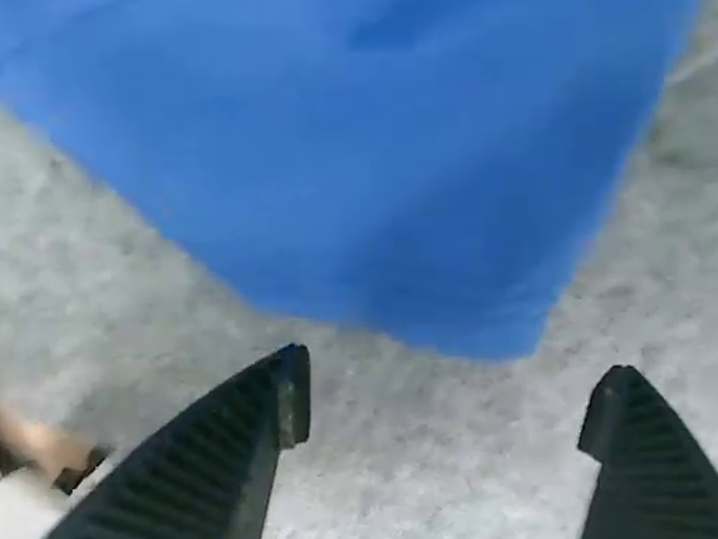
- What is the depth value of the surface at (226,164)?
Options: 25 centimetres | 45 centimetres | 14 centimetres
- 14 centimetres
- Which would the camera see as farther away: the surface at (614,340) or the surface at (292,421)?
Options: the surface at (292,421) | the surface at (614,340)
- the surface at (614,340)
- From the camera's point of view, is the surface at (155,494) or the surface at (531,243) farther away?
Options: the surface at (155,494) | the surface at (531,243)
- the surface at (531,243)
